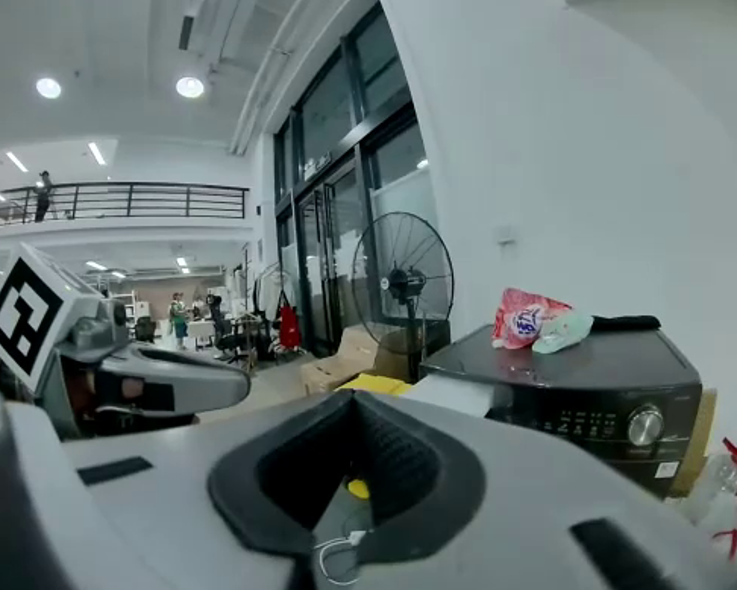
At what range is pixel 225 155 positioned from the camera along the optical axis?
4.096 meters

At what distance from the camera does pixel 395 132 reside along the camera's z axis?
1944 mm

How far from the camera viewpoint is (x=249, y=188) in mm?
4469

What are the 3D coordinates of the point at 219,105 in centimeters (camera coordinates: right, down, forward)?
(-298.4, -380.8, 313.9)

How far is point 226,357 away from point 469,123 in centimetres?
400.1

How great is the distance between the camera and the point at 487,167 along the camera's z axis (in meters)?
1.042

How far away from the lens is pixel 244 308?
3380 mm

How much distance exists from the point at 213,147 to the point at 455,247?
18.762 ft

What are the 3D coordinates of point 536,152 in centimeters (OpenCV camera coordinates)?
(81.9, -66.3, 84.2)

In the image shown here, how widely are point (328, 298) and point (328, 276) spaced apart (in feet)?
0.884

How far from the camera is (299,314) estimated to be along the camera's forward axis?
11.556ft

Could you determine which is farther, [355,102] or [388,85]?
[355,102]

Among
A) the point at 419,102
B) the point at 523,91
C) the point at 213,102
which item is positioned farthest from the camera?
the point at 213,102

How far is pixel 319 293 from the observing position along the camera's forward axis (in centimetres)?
310.2

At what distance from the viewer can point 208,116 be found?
10.671 ft

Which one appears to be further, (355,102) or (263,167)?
(263,167)

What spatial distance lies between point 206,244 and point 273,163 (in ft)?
7.650

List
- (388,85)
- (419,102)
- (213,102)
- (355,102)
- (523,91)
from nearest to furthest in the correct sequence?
1. (523,91)
2. (419,102)
3. (388,85)
4. (355,102)
5. (213,102)

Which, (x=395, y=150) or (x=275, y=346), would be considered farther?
(x=275, y=346)

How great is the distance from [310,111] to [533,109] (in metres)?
3.795

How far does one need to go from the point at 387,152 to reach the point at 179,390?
8.236 feet

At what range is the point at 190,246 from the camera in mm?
4039

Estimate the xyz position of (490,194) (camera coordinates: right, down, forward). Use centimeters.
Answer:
(65.3, -51.7, 106.6)
